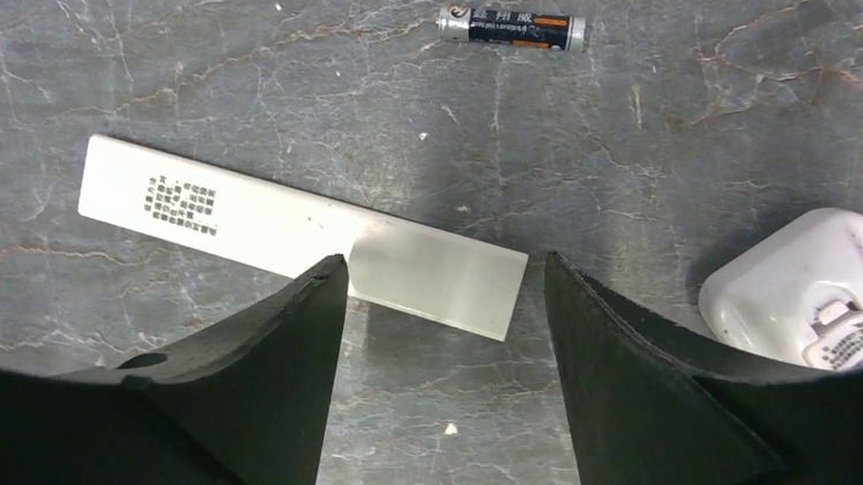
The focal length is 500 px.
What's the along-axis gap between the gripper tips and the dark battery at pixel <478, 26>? 5.0 cm.
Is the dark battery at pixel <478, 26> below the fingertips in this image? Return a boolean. False.
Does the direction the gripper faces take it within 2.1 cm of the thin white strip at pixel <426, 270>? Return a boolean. True
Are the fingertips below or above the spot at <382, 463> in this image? Above.
